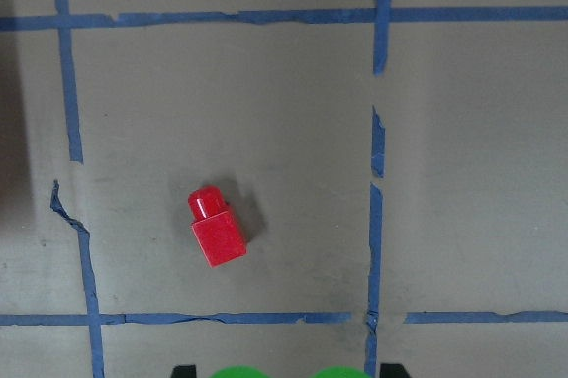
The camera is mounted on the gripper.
Measured side to side, is the red block seen at (215, 227) larger than 2 centimetres? (yes/no) Answer: yes
Please, the length of the red block seen at (215, 227), in cm? Answer: around 5.9 centimetres
Need depth of the red block seen at (215, 227) from the camera. Answer in cm. Answer: around 34.3 centimetres
